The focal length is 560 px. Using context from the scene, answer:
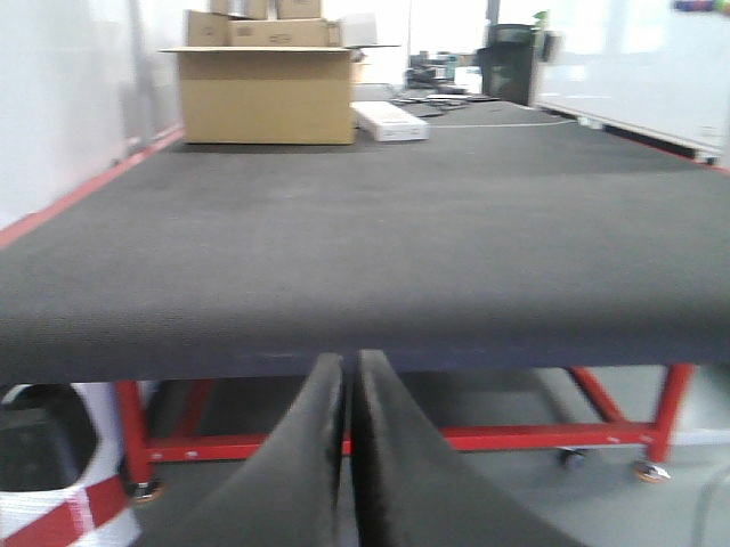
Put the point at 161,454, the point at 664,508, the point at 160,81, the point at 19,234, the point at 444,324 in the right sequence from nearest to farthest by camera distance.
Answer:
the point at 444,324
the point at 19,234
the point at 664,508
the point at 161,454
the point at 160,81

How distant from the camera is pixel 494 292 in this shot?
0.645m

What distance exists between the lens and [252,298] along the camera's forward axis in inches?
25.26

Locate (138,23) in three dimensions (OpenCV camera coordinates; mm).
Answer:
(-578, -614, 1543)

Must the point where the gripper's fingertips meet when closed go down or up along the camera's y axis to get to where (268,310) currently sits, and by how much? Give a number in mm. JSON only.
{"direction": "down", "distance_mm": 39}

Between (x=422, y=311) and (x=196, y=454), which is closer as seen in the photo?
(x=422, y=311)

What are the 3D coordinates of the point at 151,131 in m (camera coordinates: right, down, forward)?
(-0.576, -0.338, 1.630)

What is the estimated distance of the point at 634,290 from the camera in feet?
2.150

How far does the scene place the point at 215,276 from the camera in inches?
27.03

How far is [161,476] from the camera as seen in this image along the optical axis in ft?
4.651

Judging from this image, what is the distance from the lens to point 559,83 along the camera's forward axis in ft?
7.041

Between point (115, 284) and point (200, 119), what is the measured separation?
95.0 cm

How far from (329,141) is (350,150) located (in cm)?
6.6

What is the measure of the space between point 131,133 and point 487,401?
46.83 inches

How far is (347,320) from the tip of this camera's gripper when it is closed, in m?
0.483

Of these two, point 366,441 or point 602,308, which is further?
point 602,308

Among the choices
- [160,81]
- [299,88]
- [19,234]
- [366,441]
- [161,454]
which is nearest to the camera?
[366,441]

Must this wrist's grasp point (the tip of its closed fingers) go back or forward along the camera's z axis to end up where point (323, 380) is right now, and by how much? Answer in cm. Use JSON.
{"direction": "back", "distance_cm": 2.1}

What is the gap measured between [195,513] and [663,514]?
1444 millimetres

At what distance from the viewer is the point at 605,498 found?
1248mm

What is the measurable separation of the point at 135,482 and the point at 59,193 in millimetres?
726

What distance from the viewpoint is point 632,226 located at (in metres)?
0.851

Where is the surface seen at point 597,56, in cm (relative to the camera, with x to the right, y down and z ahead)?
(80.5, -63.1, 185.7)

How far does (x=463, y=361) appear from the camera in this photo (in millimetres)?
610

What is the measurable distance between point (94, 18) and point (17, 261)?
78.0 cm

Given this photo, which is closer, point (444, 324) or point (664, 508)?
point (444, 324)

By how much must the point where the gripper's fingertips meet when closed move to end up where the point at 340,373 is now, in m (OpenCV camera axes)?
(-0.002, -0.008, -0.019)
